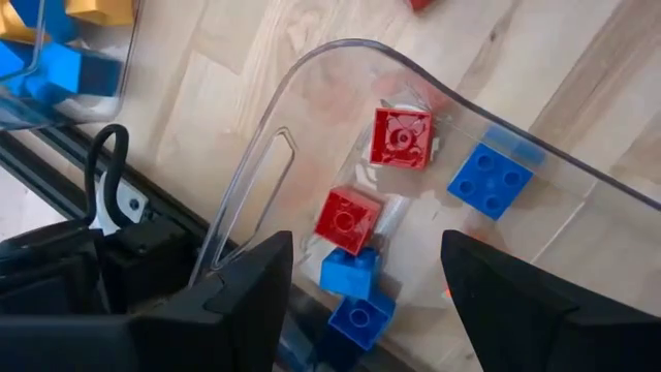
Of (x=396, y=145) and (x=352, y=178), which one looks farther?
(x=352, y=178)

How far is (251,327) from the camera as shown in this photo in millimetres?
73

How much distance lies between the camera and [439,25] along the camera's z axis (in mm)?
196

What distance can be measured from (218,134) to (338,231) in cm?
12.7

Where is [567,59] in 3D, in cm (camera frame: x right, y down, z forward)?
(12.6, -7.0, 17.7)

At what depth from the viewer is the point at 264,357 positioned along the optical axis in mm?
83

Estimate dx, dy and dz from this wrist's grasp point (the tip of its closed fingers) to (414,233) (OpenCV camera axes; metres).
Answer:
(0.044, 0.010, 0.111)

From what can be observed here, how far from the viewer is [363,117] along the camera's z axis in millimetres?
221

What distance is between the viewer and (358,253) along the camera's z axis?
20.8 cm

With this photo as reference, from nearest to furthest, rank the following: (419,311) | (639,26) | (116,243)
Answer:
(639,26)
(116,243)
(419,311)

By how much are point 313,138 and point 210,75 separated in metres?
0.098

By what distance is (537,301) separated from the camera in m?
0.062

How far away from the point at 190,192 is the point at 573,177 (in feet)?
0.893

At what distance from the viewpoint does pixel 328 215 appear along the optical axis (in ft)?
0.696

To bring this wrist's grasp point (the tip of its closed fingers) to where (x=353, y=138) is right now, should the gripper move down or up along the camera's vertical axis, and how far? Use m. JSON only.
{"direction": "up", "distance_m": 0.053}

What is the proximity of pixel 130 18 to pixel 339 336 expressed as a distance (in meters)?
0.286

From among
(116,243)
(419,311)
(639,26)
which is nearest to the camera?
(639,26)

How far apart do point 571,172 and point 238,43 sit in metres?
0.232

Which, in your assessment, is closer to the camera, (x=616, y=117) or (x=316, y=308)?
(x=616, y=117)

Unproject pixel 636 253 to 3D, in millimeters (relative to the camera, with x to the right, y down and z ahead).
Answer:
(166, 35, 181)

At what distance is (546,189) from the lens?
0.191 metres

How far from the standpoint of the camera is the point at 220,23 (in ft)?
0.807

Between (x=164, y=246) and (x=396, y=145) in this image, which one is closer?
(x=396, y=145)

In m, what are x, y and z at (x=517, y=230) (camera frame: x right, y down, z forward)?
(0.111, 0.025, 0.199)

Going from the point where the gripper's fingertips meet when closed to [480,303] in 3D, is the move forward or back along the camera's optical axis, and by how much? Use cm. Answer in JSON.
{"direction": "back", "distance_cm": 2.8}

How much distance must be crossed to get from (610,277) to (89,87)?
0.379m

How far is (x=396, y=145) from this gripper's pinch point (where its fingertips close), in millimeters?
101
